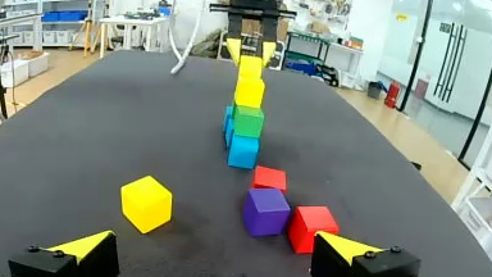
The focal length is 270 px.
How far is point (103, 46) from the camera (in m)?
2.274
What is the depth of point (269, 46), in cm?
37.1
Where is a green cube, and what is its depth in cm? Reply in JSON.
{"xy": [249, 118], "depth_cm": 30.7}
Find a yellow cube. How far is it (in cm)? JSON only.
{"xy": [146, 200], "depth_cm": 19.7}
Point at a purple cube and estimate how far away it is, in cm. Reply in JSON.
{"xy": [265, 213], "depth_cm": 21.0}
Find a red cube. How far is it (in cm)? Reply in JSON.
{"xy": [311, 219], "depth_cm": 20.7}
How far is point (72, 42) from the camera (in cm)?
404.8
